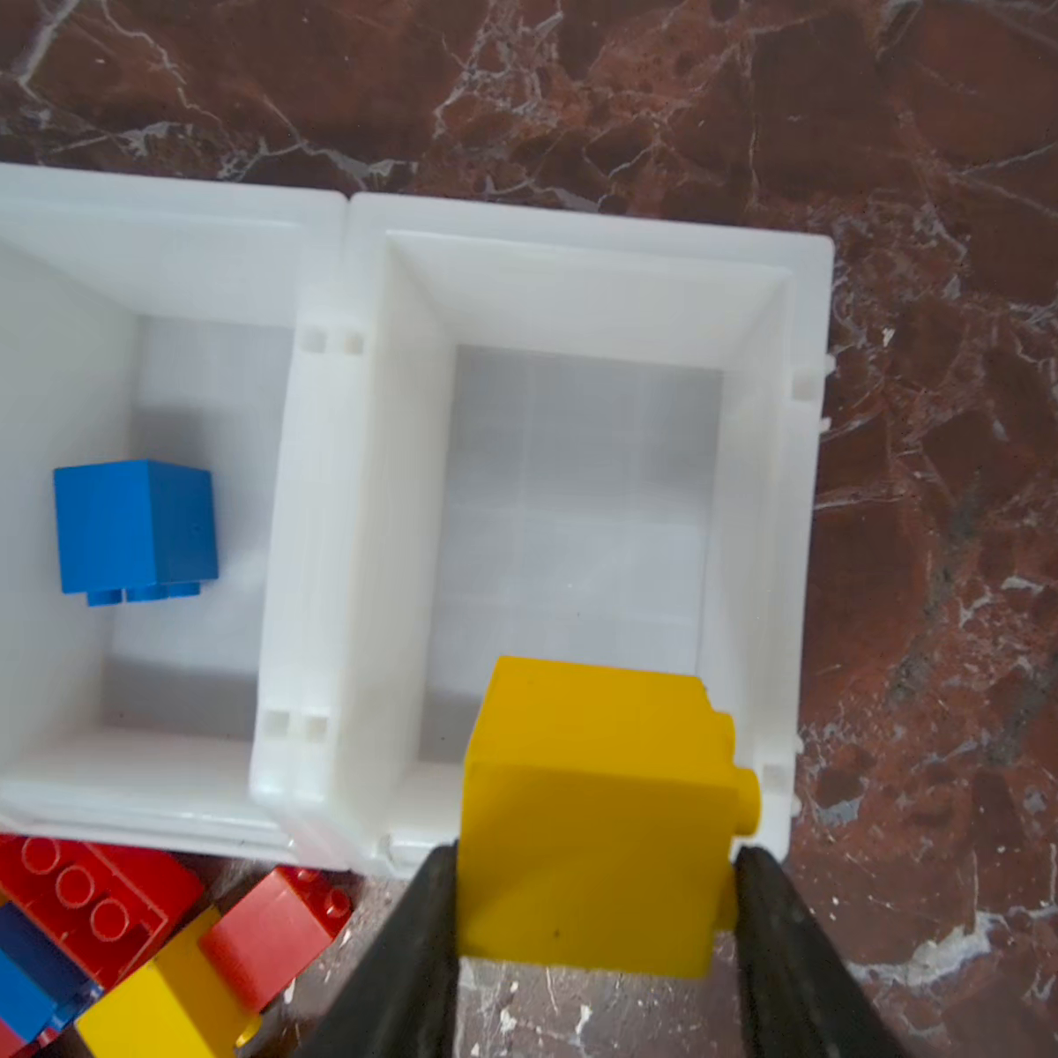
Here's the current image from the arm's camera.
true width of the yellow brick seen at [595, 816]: 42 mm
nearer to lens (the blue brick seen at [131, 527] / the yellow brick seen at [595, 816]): The yellow brick
